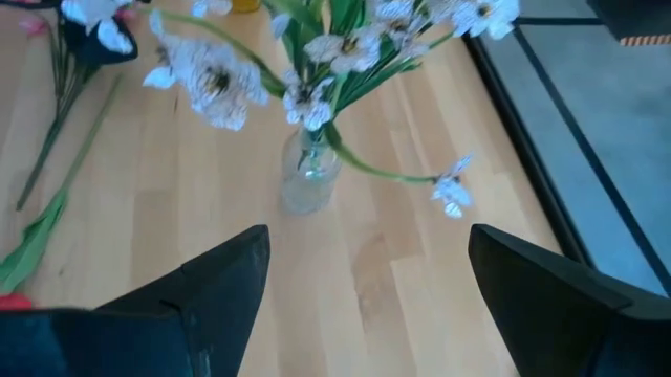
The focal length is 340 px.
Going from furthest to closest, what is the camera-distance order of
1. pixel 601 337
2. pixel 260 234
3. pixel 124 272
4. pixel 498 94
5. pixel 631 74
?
pixel 631 74 > pixel 498 94 > pixel 124 272 > pixel 260 234 > pixel 601 337

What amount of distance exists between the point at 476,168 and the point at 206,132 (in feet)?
1.25

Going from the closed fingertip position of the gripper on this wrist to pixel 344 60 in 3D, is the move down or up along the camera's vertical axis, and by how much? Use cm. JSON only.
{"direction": "up", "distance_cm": 7.3}

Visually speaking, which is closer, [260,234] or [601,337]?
[601,337]

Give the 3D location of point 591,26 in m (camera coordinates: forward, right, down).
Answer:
(2.148, 1.639, -1.011)

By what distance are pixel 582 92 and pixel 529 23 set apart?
1.808 feet

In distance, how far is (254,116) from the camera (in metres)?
0.47

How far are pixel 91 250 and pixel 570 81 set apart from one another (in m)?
2.29

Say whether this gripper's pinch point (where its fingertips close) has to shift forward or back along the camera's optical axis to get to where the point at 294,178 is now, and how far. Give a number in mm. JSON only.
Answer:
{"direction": "forward", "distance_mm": 255}

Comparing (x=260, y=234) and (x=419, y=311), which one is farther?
(x=419, y=311)

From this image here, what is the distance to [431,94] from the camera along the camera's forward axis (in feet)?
1.79

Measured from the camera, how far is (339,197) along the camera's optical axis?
438 millimetres

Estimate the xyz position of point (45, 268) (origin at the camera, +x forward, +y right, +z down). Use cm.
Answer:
(34.8, -29.8, 8.6)

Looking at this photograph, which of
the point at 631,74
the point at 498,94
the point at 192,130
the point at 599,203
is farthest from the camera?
the point at 631,74

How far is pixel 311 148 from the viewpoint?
0.33 meters

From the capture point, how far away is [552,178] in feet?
1.60

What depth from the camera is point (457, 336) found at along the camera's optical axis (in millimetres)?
383

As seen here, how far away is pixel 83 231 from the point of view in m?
0.37

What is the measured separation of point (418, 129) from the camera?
0.51 meters

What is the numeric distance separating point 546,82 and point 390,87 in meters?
1.75

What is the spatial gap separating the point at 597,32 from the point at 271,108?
8.342 feet

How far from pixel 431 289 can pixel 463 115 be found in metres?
0.28

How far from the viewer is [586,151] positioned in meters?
1.67

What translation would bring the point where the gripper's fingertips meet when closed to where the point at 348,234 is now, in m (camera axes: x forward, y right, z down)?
(0.308, 0.007, 0.041)

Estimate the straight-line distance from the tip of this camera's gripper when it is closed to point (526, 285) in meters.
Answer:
0.05

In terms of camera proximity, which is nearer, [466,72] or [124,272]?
[124,272]

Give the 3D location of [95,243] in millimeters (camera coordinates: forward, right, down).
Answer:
(367, -259, 63)
